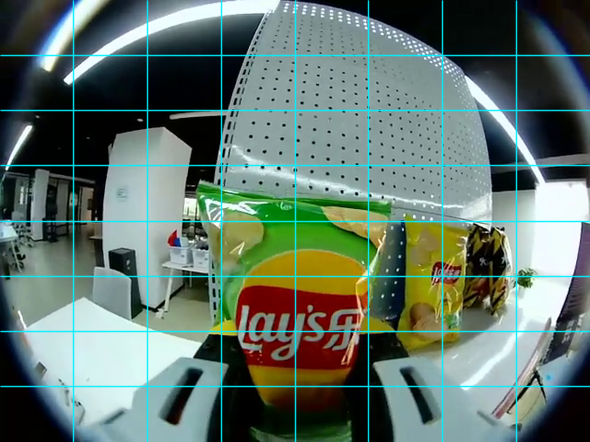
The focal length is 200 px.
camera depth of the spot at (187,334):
165.9 centimeters.
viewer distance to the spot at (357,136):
30.1 centimeters.
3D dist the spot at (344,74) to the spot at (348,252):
38.3 centimeters.
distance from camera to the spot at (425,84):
32.0 centimeters.
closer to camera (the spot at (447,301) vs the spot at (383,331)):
The spot at (383,331).
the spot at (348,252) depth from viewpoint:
7.3 centimeters.
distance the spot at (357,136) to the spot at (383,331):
30.6 centimeters.
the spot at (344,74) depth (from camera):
29.3 centimeters.
